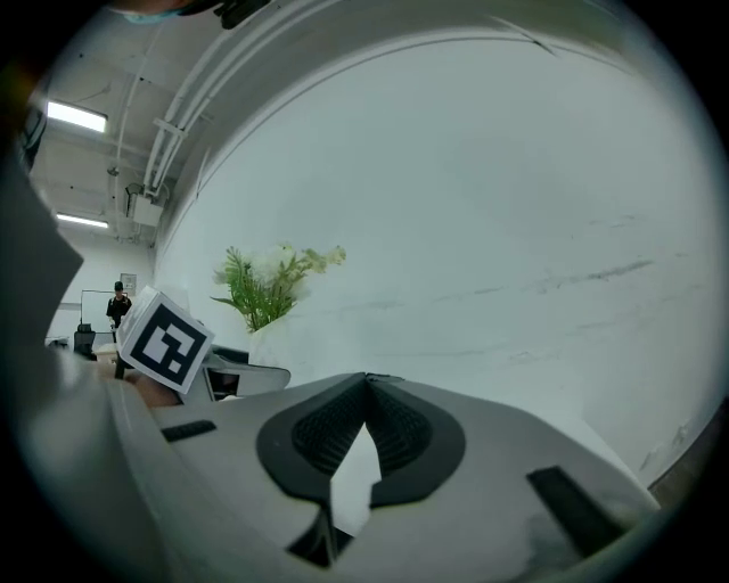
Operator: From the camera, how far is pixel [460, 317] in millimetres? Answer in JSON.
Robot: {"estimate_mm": 317}
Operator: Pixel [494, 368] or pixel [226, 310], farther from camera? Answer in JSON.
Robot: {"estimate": "pixel [226, 310]"}
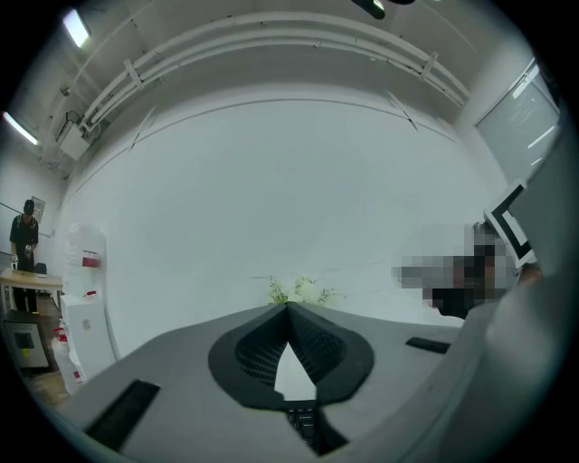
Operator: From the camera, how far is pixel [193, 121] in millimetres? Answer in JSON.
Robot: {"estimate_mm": 790}
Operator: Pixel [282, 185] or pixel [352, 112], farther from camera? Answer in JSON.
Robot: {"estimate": "pixel [352, 112]"}
